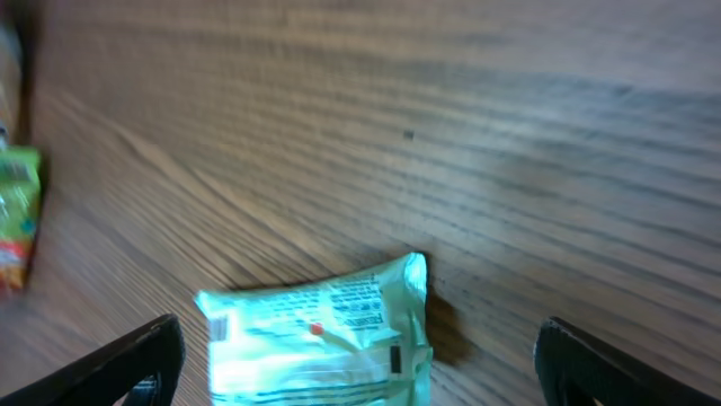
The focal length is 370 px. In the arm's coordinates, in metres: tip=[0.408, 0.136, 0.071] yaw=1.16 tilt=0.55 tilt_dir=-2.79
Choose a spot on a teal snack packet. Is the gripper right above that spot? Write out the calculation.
Teal snack packet: at (319, 343)
Going straight down, the gripper lands at: (422, 274)
Offset right in the image ≈ -0.039 m
Offset up in the image ≈ -0.029 m
Image right, in the arm's axes = (cos(yaw), sin(yaw)) = (cos(1.16), sin(1.16)) = (0.399, 0.917)
Image up, in the arm's axes = (-sin(yaw), cos(yaw)) = (-0.917, 0.399)
Move = offset right × image right + offset up × image up = -0.039 × (0.399, 0.917) + (-0.029) × (-0.917, 0.399) = (0.011, -0.047) m
Target = tip + move = (0.408, 0.136) + (0.011, -0.047) = (0.419, 0.089) m
Distance to move = √(0.011² + (-0.047)²) = 0.048 m
Lined up (within 0.02 m)? 0.048 ≥ 0.02, so no
